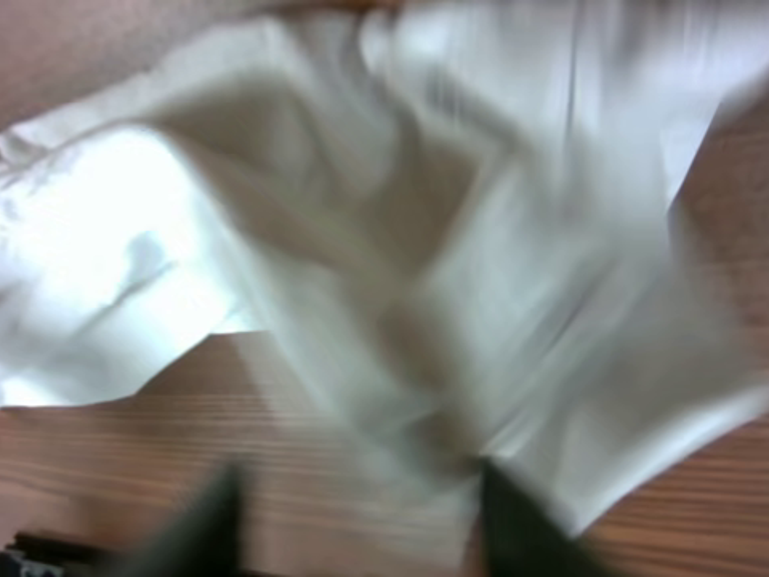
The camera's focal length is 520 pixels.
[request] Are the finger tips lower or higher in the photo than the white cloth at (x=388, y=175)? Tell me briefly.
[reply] The finger tips are lower in the photo.
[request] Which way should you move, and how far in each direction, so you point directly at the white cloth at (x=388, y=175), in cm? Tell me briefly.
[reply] Just 0.5 centimetres right and 2.9 centimetres up.
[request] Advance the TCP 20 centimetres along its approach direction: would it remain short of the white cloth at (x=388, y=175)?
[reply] no
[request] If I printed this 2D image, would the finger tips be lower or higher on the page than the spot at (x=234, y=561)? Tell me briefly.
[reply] In the 2D image, the finger tips appear higher than the spot at (x=234, y=561).
